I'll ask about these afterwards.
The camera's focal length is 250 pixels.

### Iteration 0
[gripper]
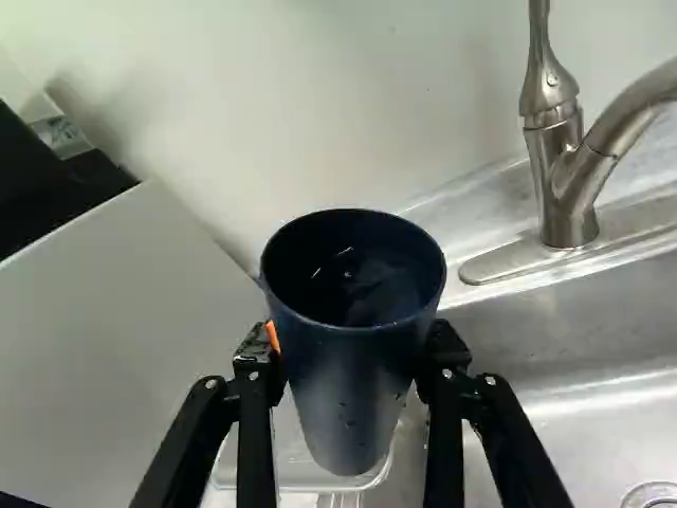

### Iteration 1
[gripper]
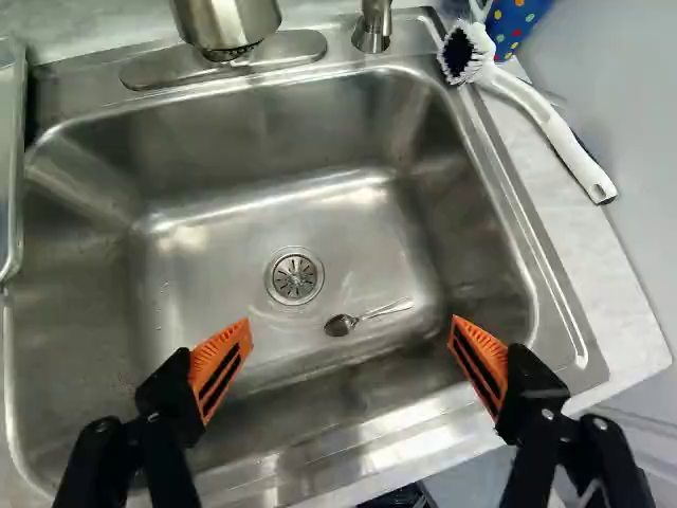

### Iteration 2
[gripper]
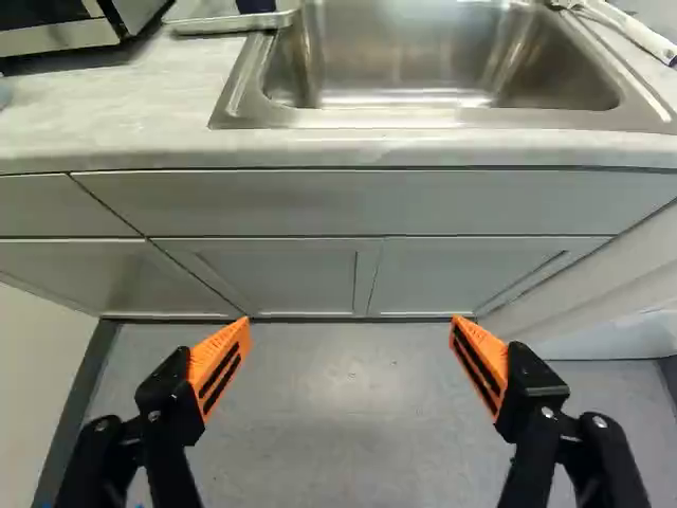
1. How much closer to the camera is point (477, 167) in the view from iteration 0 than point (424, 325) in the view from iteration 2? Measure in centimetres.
67.2
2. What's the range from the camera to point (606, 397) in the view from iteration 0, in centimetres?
32.7
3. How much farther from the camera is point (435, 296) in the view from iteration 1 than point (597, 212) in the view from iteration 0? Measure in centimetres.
14.1
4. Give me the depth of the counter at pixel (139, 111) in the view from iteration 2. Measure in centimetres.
33.3
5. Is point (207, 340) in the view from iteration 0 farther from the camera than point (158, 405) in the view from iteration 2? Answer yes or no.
Yes.
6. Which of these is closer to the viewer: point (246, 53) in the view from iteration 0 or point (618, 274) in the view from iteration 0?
point (618, 274) in the view from iteration 0
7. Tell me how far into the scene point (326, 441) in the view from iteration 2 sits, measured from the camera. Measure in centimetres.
86.1
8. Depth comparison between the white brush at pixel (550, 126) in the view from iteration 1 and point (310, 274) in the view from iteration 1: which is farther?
point (310, 274) in the view from iteration 1
